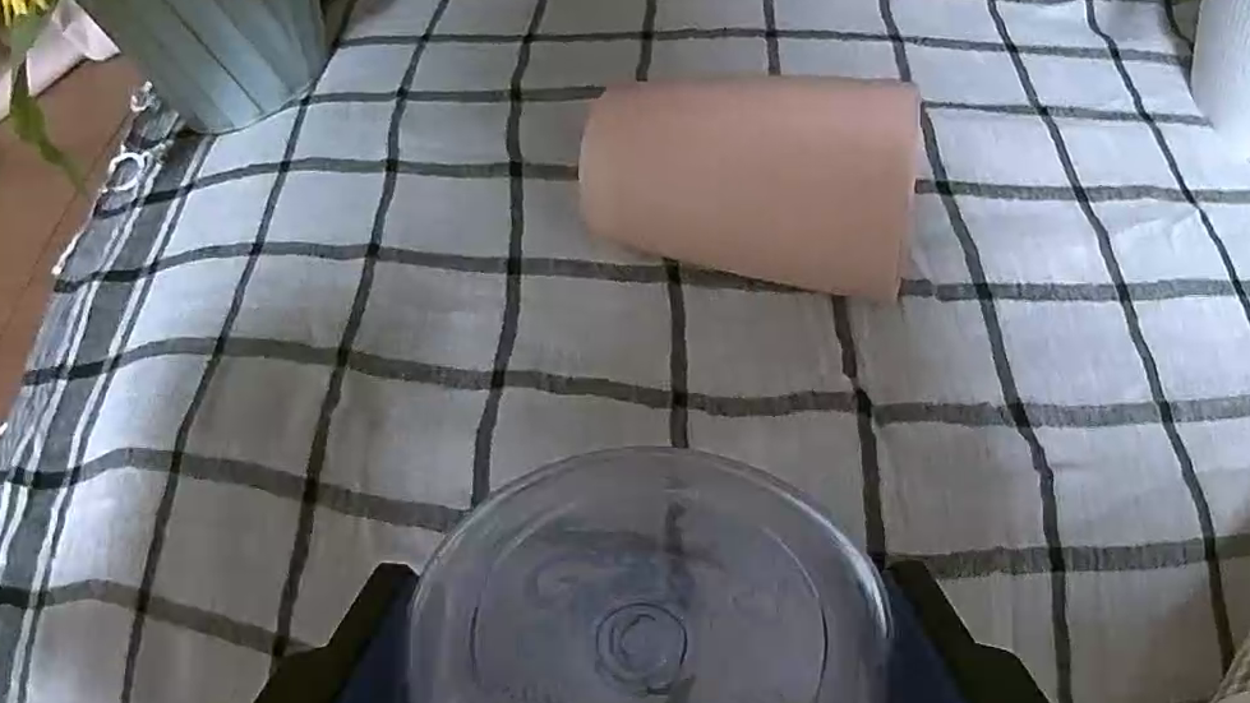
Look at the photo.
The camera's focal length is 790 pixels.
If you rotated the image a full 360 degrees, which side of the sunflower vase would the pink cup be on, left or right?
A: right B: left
A
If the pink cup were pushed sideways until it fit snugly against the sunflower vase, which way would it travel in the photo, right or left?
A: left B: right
A
